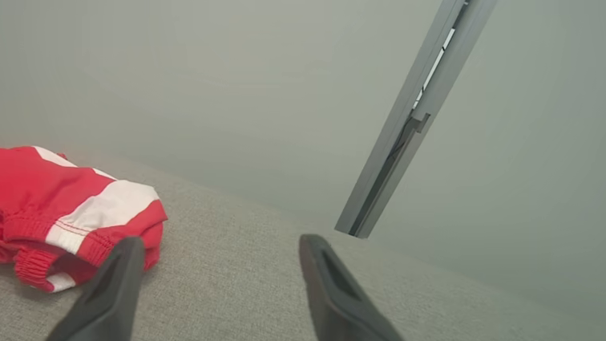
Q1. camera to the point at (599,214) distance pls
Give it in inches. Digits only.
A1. 30.9

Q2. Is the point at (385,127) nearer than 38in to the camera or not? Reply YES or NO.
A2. YES.

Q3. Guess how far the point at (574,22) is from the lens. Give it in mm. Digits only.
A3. 697

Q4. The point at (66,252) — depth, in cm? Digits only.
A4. 21.9

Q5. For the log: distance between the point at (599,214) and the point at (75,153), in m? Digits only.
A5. 0.875

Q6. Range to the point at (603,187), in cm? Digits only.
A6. 77.0

